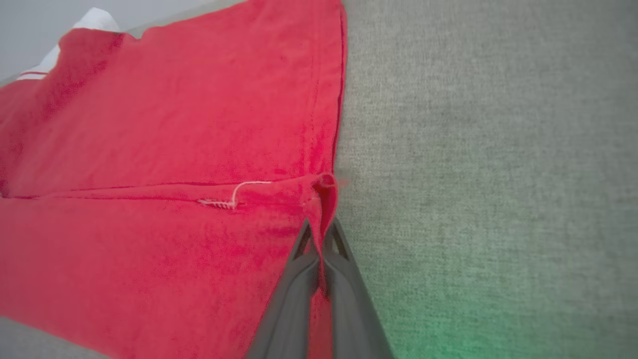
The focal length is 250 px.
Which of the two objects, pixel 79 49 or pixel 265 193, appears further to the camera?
pixel 79 49

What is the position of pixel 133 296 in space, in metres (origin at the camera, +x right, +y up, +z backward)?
(-0.094, -0.051, -0.121)

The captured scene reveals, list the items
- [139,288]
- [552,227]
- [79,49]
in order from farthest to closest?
1. [79,49]
2. [139,288]
3. [552,227]

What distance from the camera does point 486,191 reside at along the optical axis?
9.6cm

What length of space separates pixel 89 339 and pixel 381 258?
6.12 inches

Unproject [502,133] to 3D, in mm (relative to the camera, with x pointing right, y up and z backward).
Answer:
(77, 26, -102)

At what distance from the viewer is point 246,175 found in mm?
125

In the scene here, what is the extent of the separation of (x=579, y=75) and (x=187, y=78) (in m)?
0.216

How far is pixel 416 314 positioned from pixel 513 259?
4.0cm

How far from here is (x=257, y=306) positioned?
0.337 ft

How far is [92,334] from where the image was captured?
12.1 cm

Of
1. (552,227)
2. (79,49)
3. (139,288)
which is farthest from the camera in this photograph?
(79,49)

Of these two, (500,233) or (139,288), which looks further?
(139,288)

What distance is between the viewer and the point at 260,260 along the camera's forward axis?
0.109 meters

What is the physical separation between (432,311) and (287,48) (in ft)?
0.517

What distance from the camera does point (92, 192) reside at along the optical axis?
152 millimetres

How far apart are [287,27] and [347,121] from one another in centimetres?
8.3

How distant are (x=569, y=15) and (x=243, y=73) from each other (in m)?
0.177

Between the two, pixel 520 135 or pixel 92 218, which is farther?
pixel 92 218

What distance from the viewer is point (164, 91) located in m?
0.168

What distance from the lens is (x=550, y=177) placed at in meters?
0.092

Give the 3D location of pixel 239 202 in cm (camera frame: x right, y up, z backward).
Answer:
(-3.9, -0.3, -12.1)

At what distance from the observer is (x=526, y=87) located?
0.348 feet
